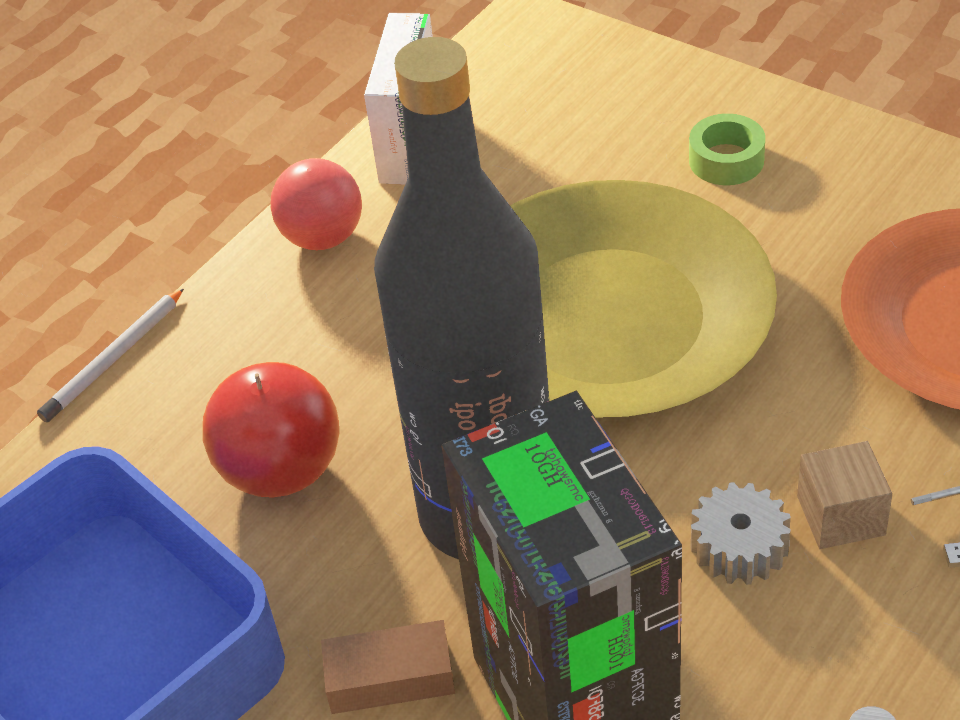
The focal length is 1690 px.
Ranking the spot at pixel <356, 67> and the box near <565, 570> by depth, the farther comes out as the spot at pixel <356, 67>.
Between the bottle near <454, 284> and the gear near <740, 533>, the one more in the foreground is the bottle.
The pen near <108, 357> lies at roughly 100.4 cm from the camera.
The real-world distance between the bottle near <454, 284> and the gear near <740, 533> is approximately 22.3 cm.
